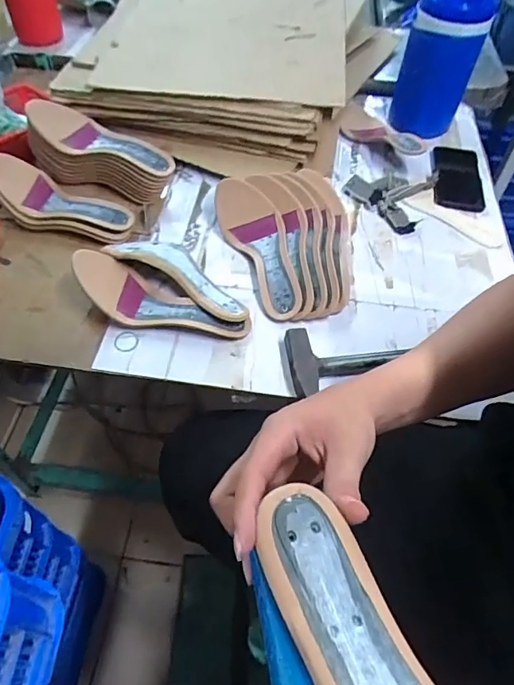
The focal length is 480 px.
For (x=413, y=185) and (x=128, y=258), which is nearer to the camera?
(x=128, y=258)

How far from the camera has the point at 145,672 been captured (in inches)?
41.63

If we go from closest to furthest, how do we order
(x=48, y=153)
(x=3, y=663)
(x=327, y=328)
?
(x=3, y=663)
(x=327, y=328)
(x=48, y=153)

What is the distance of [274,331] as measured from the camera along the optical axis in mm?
617

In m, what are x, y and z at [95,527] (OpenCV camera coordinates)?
(-0.401, 0.455, 1.187)

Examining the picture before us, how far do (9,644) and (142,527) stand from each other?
0.79m

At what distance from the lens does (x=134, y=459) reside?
4.337 ft

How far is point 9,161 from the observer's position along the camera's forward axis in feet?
2.44

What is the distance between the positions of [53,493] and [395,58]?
1.37 meters

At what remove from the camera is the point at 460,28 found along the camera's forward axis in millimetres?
785

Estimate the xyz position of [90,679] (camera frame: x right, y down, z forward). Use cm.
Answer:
(-35.0, 70.6, 101.9)

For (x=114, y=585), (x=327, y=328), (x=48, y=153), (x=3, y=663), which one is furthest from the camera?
(x=114, y=585)

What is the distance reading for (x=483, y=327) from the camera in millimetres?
426

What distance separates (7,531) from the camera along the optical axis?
0.64 m

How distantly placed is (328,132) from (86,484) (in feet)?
3.22

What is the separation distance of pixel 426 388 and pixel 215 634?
1.04m

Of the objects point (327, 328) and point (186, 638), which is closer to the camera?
point (327, 328)

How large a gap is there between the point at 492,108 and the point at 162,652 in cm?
143.4

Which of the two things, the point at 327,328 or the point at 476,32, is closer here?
the point at 327,328

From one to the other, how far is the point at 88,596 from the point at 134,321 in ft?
2.61

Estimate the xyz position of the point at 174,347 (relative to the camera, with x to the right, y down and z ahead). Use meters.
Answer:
(-0.106, 0.005, 0.609)

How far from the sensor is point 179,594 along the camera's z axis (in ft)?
3.75

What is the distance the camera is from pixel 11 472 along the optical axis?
1.16 meters
